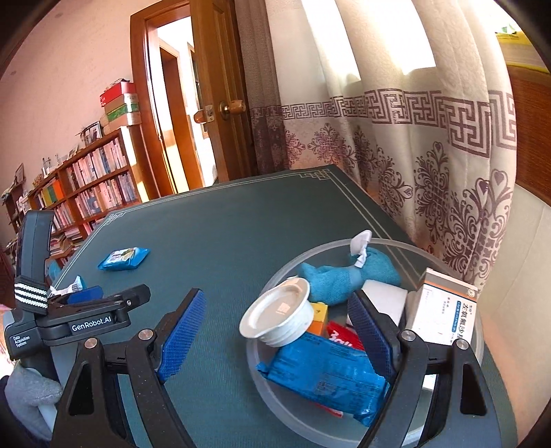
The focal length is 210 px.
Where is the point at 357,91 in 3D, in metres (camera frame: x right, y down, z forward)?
(0.171, -0.299, 0.349)

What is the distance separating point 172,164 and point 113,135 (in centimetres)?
52.1

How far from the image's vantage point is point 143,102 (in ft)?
3.371

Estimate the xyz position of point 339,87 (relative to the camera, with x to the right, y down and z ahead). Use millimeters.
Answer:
(137, -317, 366)

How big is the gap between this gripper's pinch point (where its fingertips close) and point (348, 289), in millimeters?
99

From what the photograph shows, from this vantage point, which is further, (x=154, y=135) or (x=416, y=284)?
(x=154, y=135)

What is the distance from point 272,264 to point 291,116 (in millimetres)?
523

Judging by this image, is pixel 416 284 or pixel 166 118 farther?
pixel 166 118

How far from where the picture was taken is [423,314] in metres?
0.129

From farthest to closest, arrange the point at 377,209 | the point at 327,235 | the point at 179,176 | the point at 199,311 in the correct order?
the point at 179,176, the point at 377,209, the point at 327,235, the point at 199,311

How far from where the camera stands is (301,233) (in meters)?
0.330

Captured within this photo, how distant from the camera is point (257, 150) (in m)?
0.901

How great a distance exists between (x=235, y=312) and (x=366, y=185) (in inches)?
15.89

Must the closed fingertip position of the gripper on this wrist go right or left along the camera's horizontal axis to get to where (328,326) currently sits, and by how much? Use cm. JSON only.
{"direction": "right", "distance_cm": 4.5}

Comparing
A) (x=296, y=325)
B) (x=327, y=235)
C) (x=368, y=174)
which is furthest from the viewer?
(x=368, y=174)

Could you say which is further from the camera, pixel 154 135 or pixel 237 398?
pixel 154 135

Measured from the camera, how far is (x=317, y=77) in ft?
1.630

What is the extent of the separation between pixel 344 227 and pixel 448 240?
16.8 cm

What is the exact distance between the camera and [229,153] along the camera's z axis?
67.4 cm

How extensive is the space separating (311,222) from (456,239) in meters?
0.232

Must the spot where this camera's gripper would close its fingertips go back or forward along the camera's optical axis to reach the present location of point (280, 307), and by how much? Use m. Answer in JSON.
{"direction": "forward", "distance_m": 0.034}

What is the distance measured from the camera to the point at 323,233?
0.322m

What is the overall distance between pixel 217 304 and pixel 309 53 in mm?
688

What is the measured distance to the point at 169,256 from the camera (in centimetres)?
33.2

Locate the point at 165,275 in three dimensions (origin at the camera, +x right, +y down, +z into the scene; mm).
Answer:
(-171, 64, 291)

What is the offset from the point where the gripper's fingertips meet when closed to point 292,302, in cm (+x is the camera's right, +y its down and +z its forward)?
(1.2, 1.7, 2.8)

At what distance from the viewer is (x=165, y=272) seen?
0.972 feet
